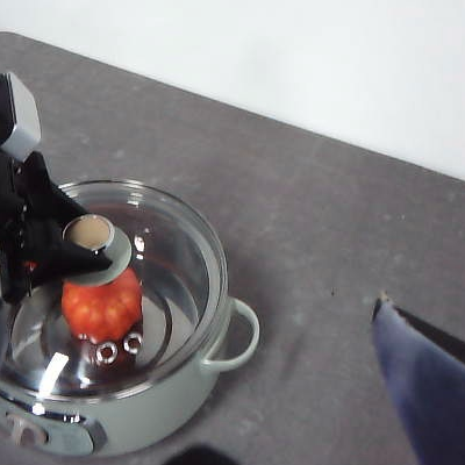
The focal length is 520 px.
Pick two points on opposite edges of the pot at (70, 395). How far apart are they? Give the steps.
Physical span ≈ 24.8 cm
Edges: (78, 455), (186, 204)
Span in the image = √((186 - 78)² + (455 - 204)²) = 273 px
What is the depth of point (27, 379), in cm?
41.3
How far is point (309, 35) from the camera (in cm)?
75.8
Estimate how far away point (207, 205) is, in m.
0.727
